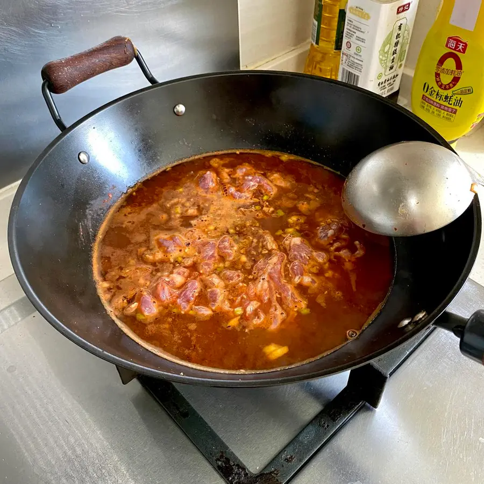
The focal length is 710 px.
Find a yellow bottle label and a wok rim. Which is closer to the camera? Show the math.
Yellow bottle label: at (447, 83), depth ~ 67.1 cm
Wok rim: at (233, 377), depth ~ 50.9 cm
Comparison: 50.9 < 67.1
Closer: wok rim
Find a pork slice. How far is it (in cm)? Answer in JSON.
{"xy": [282, 284], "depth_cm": 58.7}
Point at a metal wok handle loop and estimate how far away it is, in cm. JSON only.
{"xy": [87, 69], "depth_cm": 59.0}
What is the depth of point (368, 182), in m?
0.566
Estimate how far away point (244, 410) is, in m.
0.561
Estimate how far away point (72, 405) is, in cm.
57.2
